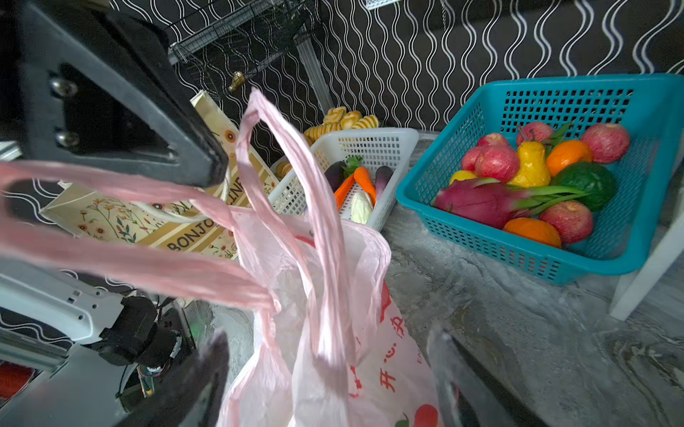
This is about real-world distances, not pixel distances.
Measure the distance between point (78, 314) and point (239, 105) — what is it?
580mm

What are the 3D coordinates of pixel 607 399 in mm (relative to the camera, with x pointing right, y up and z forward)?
(278, -180, 239)

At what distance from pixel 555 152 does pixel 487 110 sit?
0.542 ft

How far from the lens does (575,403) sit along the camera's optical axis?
0.24m

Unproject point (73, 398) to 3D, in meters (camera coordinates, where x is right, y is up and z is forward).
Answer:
(-0.532, -0.375, 0.495)

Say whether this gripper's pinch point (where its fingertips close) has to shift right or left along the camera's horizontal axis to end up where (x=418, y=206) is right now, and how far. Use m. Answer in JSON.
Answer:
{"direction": "right", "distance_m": 0.132}

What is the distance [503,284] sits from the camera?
0.34 metres

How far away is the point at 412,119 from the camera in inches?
27.46

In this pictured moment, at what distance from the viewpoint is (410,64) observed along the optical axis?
60.1 cm

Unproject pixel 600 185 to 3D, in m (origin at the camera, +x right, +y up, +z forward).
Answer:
(0.361, 0.027, 0.318)

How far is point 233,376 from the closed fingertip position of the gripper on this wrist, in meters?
0.41

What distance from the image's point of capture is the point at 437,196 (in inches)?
15.49

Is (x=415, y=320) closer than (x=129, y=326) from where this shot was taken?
Yes

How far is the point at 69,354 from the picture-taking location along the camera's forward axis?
59.3cm

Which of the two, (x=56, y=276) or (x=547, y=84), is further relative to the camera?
(x=547, y=84)

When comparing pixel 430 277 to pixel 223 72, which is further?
pixel 223 72

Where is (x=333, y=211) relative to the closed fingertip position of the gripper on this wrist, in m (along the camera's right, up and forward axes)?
(0.003, 0.049, 0.026)

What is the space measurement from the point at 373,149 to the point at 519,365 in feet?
1.42

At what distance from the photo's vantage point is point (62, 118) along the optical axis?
0.09 meters

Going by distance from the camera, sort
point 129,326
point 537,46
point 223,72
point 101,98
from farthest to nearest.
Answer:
point 223,72, point 537,46, point 129,326, point 101,98

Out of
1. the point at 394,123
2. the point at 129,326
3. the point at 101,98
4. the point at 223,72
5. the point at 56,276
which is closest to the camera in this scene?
the point at 101,98

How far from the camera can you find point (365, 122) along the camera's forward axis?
28.26 inches

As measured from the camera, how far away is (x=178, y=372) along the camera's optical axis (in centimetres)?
7.1

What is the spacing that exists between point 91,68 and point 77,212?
0.45 m

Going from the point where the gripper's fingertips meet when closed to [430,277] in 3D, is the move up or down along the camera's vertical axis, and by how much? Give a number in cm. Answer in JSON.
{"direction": "down", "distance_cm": 5.6}

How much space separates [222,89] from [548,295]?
805mm

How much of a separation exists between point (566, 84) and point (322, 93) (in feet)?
2.19
